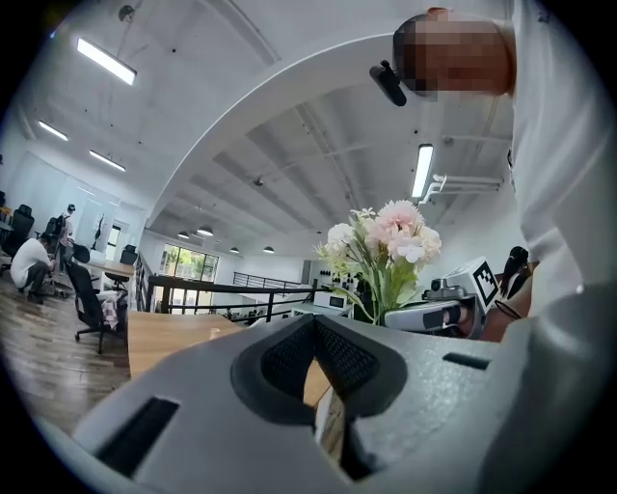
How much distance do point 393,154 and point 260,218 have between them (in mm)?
5379

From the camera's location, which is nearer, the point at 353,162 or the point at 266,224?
the point at 353,162

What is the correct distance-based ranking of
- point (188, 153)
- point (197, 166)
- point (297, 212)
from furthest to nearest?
point (297, 212) > point (197, 166) > point (188, 153)

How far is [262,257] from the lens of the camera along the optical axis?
7044 millimetres

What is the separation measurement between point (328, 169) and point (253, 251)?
5.67 m

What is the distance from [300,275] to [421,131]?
248.54 inches

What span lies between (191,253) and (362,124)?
842.5 cm

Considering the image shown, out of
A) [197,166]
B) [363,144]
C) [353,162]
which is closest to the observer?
[197,166]

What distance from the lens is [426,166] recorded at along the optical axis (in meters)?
1.62

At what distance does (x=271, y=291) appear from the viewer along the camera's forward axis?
81.60 inches

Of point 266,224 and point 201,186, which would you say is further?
point 266,224

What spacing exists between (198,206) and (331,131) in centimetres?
559.1

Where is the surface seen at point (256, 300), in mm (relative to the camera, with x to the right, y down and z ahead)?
(-2703, 2832, 6957)

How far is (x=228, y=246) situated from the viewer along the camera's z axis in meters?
6.74

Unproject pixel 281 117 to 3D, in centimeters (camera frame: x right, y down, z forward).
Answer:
(-47.9, -214.7, 194.4)

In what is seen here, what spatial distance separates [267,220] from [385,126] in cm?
569.6

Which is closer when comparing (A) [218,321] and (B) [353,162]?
(A) [218,321]

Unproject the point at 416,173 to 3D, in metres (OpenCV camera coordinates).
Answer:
(1.657, -1.118, 1.813)

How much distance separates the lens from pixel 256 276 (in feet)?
22.11

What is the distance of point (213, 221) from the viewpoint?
6616 mm

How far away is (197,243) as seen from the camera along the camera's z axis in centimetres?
619.4

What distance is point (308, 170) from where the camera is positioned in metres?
3.27

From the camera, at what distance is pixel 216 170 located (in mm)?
3396
